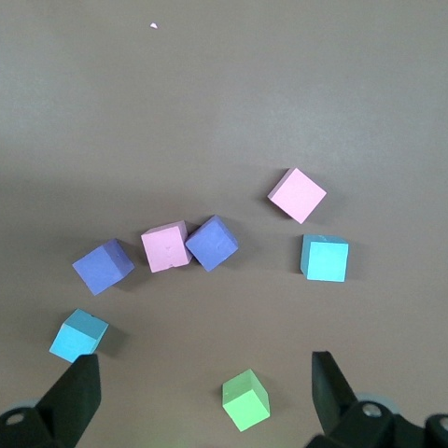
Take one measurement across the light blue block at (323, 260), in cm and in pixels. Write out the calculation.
Physical span ≈ 7.0 cm
Opposite edges: (322, 280), (326, 236)
Apparent span = sqrt((326 - 322)^2 + (280 - 236)^2) = 44 px
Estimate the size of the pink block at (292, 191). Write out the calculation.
Physical span ≈ 6.4 cm
Opposite edges: (280, 181), (313, 208)
Apparent span = sqrt((313 - 280)^2 + (208 - 181)^2) = 43 px
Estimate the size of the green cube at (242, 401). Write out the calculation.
Physical span ≈ 7.6 cm
Opposite edges: (226, 411), (265, 389)
Apparent span = sqrt((265 - 226)^2 + (411 - 389)^2) = 45 px
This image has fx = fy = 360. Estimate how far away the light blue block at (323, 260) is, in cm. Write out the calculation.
Distance = focal length * physical span / apparent span = 360 * 7.0 / 44 = 57.3 cm
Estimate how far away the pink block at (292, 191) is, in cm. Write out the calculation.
Distance = focal length * physical span / apparent span = 360 * 6.4 / 43 = 53.6 cm
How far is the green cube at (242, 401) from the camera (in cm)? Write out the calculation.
Distance = focal length * physical span / apparent span = 360 * 7.6 / 45 = 60.8 cm
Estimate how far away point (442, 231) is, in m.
0.60
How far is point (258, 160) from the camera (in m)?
0.58
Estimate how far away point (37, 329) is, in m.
0.65
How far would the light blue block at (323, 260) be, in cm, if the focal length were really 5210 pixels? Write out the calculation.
Distance = focal length * physical span / apparent span = 5210 * 7.0 / 44 = 828.9 cm
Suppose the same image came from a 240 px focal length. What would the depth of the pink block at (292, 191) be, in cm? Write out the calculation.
Distance = focal length * physical span / apparent span = 240 * 6.4 / 43 = 35.7 cm
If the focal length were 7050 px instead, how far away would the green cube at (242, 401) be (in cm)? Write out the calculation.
Distance = focal length * physical span / apparent span = 7050 * 7.6 / 45 = 1190.7 cm
